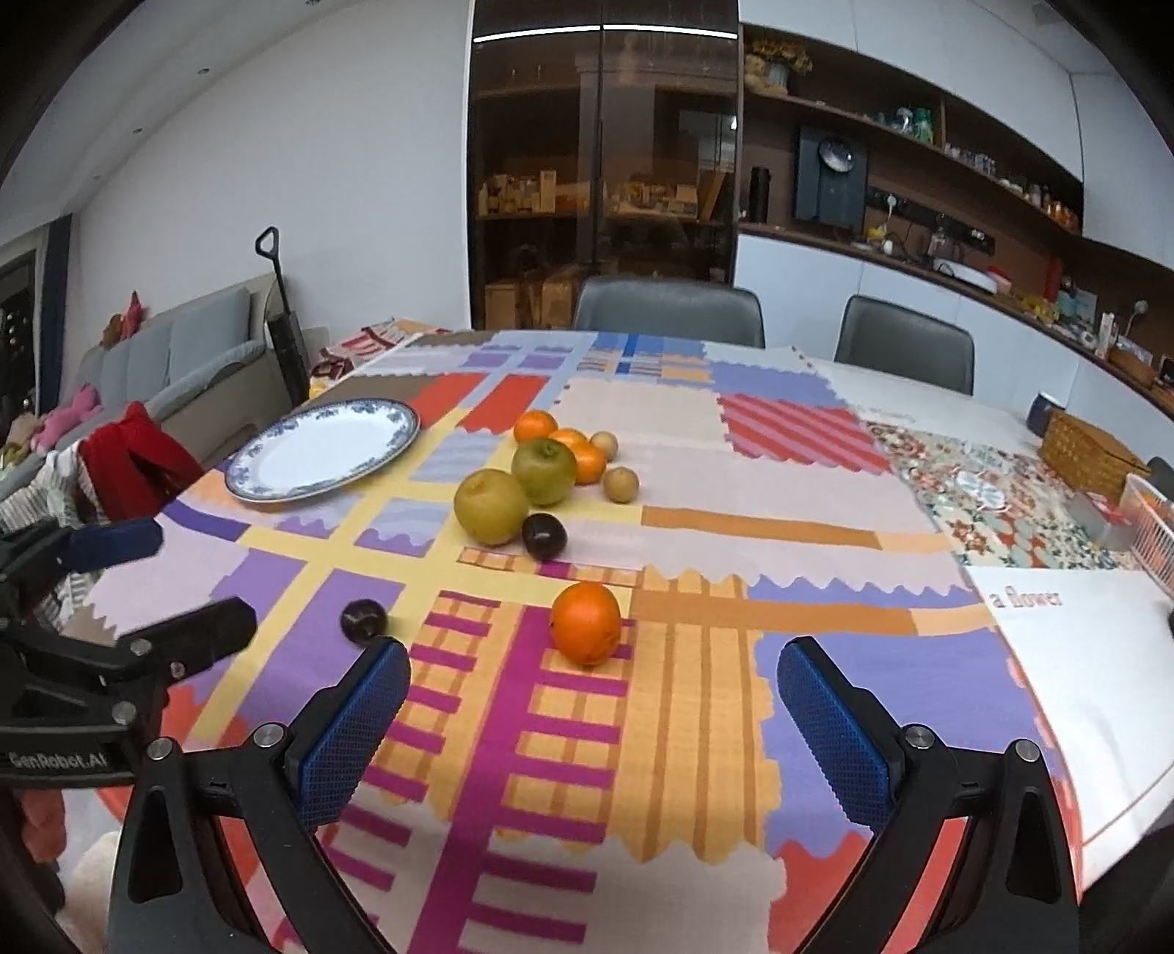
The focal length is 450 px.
Input: Would a person carrying the green apple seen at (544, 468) over to the blue-patterned white plate seen at (328, 445) have to move it toward the right or the left side of the photo?
Output: left
Input: If the orange seen at (585, 614) were picked up and set down at the blue-patterned white plate seen at (328, 445), which way would it have moved across the image: left or right?
Output: left
Input: is the orange seen at (585, 614) more than 0.08 metres across
True or false?
Output: false
Input: To reach the orange seen at (585, 614) in this image, which way should the blue-patterned white plate seen at (328, 445) go vertically?
Output: down
